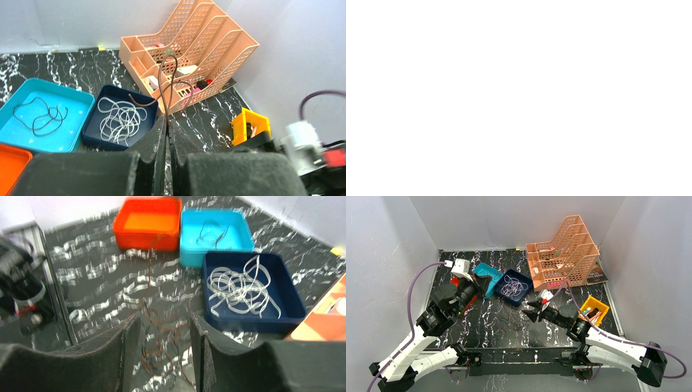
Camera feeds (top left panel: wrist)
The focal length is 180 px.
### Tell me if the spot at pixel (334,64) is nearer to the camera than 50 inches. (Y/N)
Y.

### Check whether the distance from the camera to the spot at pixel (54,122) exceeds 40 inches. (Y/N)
N.

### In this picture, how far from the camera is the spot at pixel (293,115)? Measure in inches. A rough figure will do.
28

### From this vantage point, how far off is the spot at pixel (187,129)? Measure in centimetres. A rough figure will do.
63

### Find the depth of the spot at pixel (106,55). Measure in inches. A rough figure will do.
28

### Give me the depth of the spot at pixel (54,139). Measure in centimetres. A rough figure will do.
46

